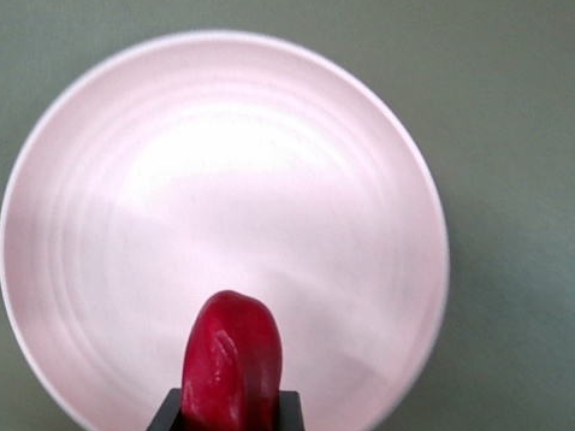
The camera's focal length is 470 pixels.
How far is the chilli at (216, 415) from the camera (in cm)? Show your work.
Real size ≈ 2.9 cm
Edges: (181, 415), (277, 417)
Apparent size = √((277 - 181)² + (417 - 415)²) = 96 px
Depth = focal length · real size / apparent size = 470 · 2.9 / 96 = 14.2 cm
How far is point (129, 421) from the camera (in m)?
0.232
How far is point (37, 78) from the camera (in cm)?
22.6
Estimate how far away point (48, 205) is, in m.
0.225
